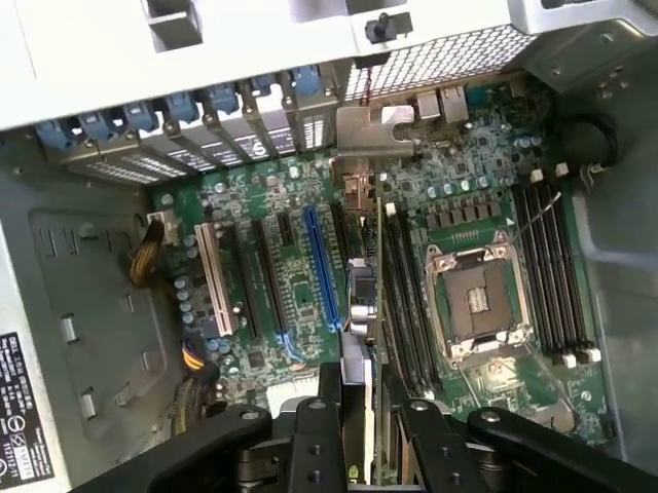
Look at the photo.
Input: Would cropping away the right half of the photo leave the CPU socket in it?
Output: no
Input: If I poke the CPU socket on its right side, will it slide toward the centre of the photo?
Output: yes
